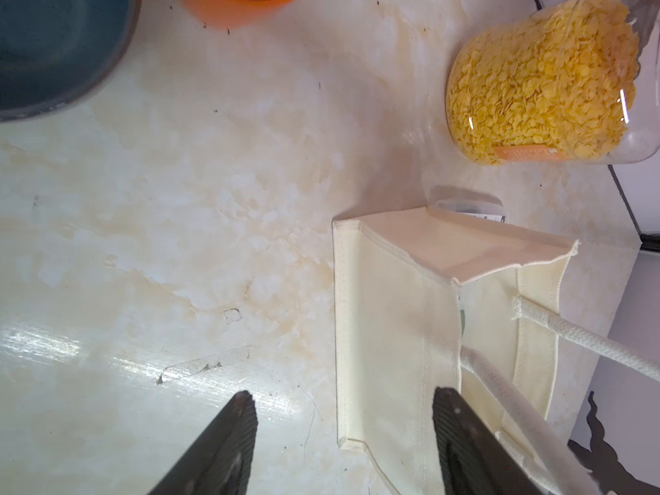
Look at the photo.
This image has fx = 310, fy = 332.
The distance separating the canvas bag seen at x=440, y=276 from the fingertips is 10.8 cm.
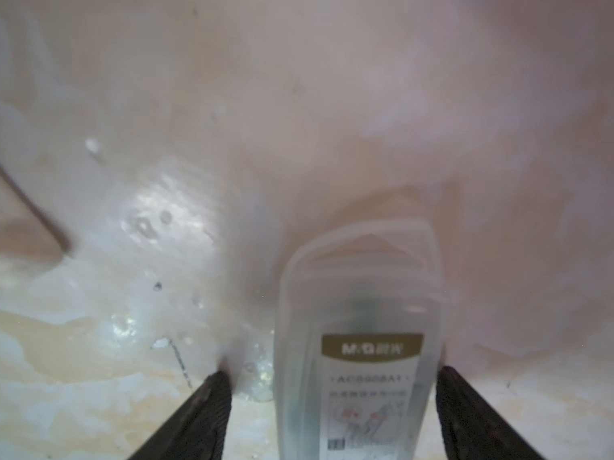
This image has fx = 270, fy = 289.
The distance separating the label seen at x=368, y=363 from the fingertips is 3.2 cm.
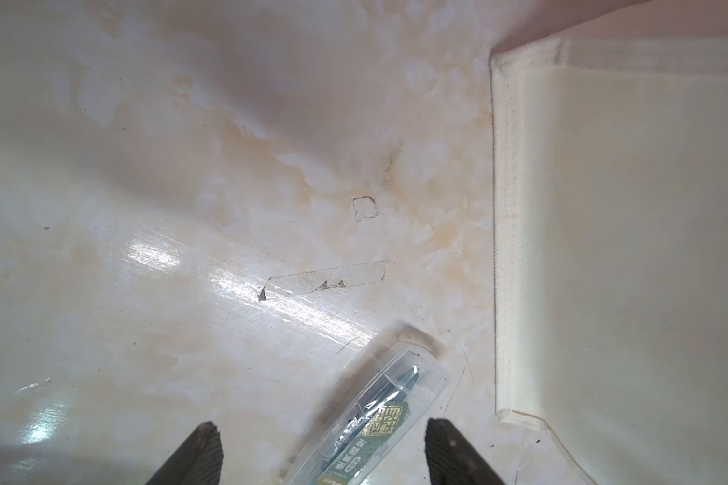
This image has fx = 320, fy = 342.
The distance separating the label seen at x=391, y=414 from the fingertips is 11.3 cm.
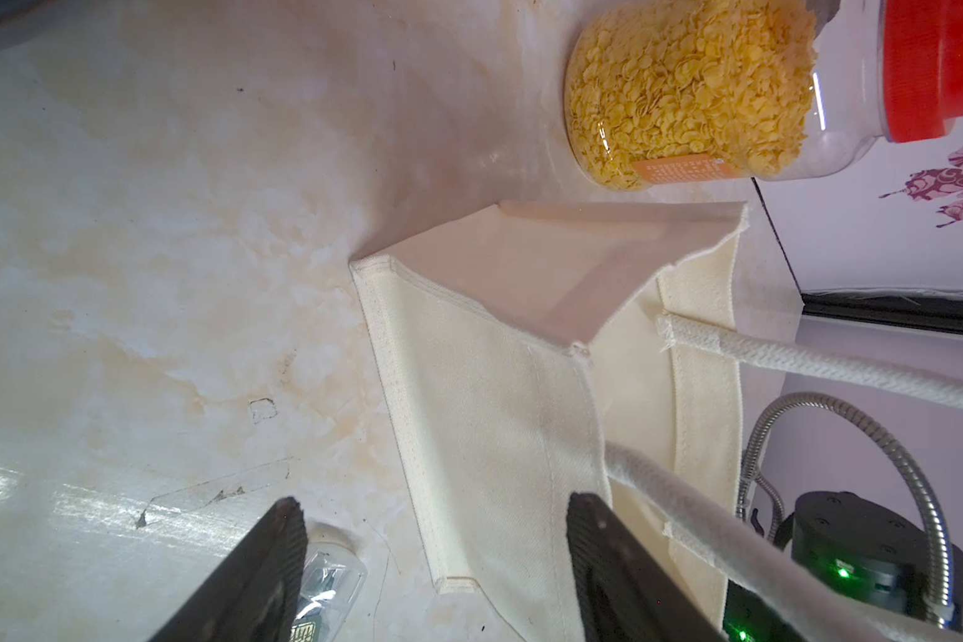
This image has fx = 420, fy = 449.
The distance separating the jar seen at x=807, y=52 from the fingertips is 29.5 cm.
